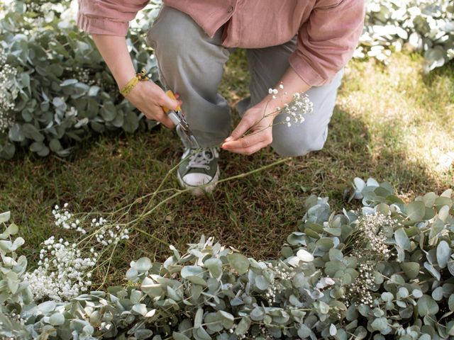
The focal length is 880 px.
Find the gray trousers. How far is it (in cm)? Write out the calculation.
Position in the image: (204, 77)
Endpoints: (146, 39), (326, 134)
Span in the image = √((326 − 146)² + (134 − 39)²) = 204 px
True span ≈ 67.9 cm
Distance = focal length × true span ÷ span in the image = 880 × 67.9 ÷ 204 = 292.9 cm
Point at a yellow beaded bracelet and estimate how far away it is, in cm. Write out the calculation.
Position in the image: (133, 82)
Endpoints: (121, 93), (145, 71)
Span in the image = √((145 − 121)² + (93 − 71)²) = 33 px
True span ≈ 9.9 cm
Distance = focal length × true span ÷ span in the image = 880 × 9.9 ÷ 33 = 264.0 cm
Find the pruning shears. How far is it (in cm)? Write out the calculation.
Position in the image: (181, 125)
Endpoints: (165, 93), (193, 148)
Span in the image = √((193 − 165)² + (148 − 93)²) = 62 px
True span ≈ 20.1 cm
Distance = focal length × true span ÷ span in the image = 880 × 20.1 ÷ 62 = 285.3 cm
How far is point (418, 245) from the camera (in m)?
2.617
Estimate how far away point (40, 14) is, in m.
3.670
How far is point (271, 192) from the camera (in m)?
3.101
